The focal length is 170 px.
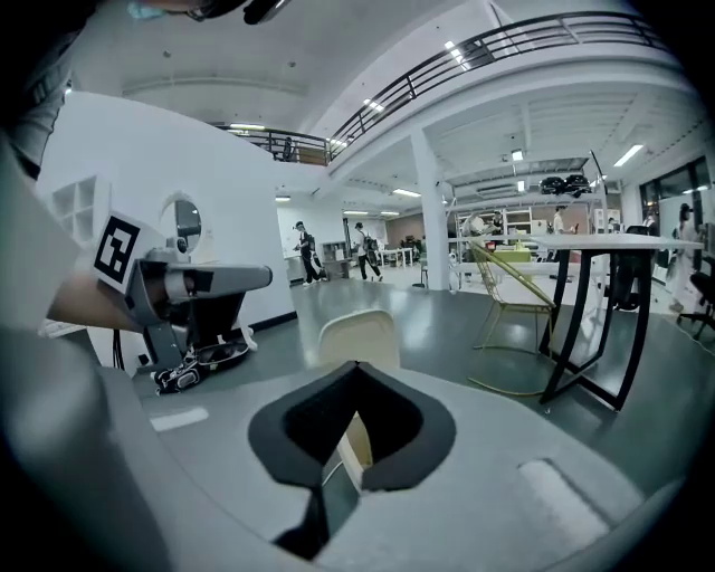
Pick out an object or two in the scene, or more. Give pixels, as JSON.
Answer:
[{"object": "black-legged table", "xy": [592, 325]}, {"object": "yellow wire chair", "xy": [508, 296]}]

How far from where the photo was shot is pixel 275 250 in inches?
71.59

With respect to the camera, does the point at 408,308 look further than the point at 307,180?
No

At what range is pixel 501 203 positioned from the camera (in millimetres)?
1488

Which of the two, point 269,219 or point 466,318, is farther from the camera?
point 269,219

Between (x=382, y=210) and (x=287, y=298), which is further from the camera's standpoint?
(x=382, y=210)

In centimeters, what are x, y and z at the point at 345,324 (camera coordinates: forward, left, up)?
(33.4, 2.1, -8.9)

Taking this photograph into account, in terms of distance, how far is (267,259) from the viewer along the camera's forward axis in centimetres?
176.4

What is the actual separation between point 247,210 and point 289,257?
9.653 ft

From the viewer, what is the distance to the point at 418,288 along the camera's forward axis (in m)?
2.555

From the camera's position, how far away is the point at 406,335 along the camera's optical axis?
133.4 cm

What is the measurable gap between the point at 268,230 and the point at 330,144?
3.322 metres

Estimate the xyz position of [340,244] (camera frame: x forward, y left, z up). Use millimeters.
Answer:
(5307, 505, 1153)

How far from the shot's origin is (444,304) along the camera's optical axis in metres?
1.795

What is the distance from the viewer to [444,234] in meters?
2.073

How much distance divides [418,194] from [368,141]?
2734 millimetres

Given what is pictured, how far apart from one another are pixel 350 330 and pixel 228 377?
122.8 cm

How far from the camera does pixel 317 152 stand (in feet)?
11.662
